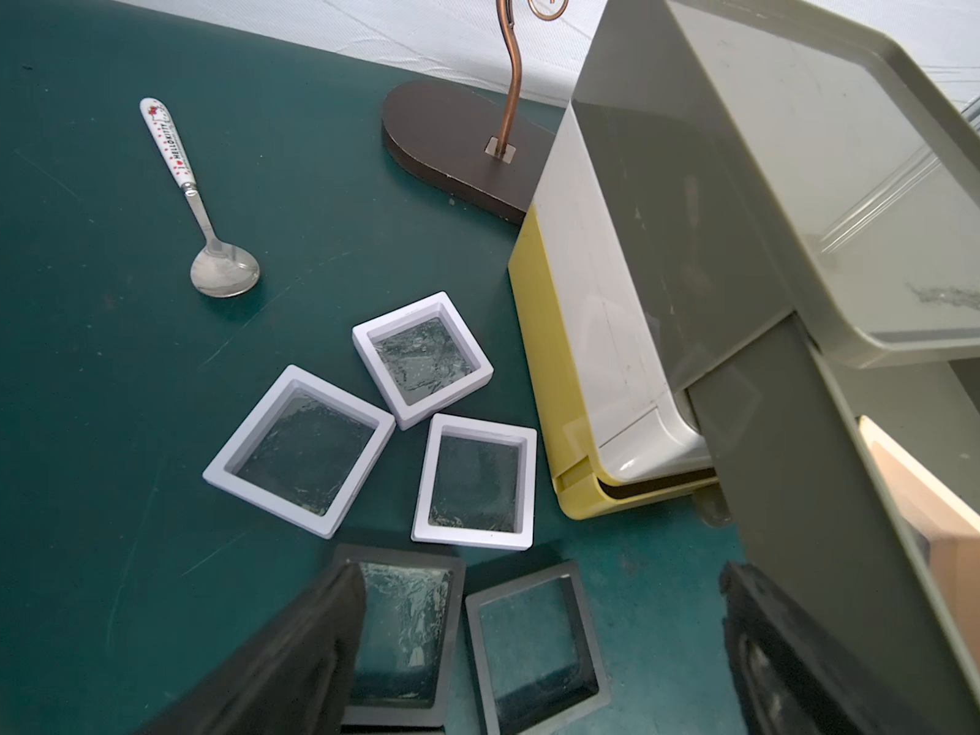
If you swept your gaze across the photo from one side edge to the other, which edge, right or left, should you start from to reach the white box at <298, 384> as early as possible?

Left

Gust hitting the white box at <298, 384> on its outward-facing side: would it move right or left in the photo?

Right

